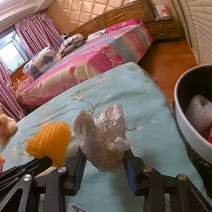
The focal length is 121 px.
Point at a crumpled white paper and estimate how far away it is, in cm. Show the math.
Position in the image: (103, 132)
Opposite edges: (97, 119), (108, 172)
Span in the image = sqrt((108 - 97)^2 + (172 - 119)^2) = 54 px
Actual span: about 5.0 cm
Depth = focal length * actual span / span in the image = 121 * 5.0 / 54 = 11.2 cm
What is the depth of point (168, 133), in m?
0.146
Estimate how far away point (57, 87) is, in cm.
89.1
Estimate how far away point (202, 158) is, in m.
0.096
